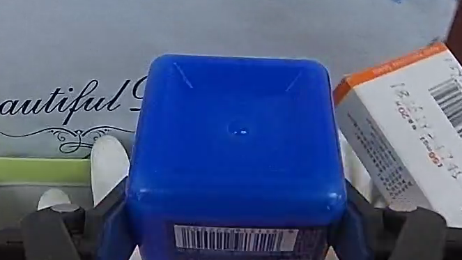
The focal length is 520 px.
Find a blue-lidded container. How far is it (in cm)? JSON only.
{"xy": [234, 177], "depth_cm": 11.8}
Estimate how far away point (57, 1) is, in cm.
25.6
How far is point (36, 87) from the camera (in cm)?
27.6
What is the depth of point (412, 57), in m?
0.199
